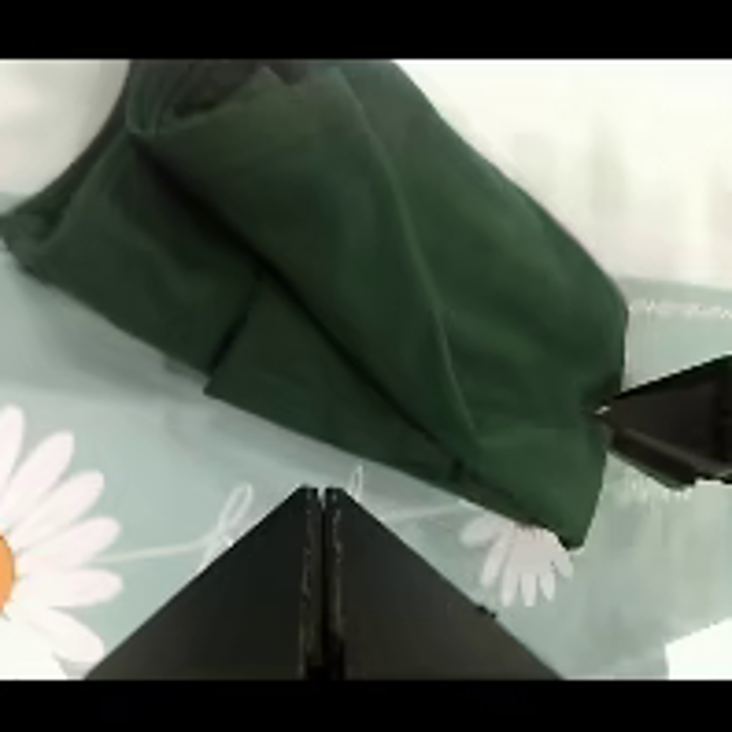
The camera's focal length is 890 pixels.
1. What's the z-distance of the spot at [127, 171] from the camera?
Approx. 33.1 centimeters
2. Checking: how far is the spot at [1, 371] from my camera right now?
Approx. 30.6 centimeters
3. The spot at [68, 393] further away than the spot at [571, 571]? Write 1 for yes and 0 for no.
0
4. What's the range from the camera to the spot at [512, 253]?
Approx. 46.3 centimeters
5. Please give distance of the spot at [297, 452] from the spot at [68, 393].
Approx. 11.0 centimeters
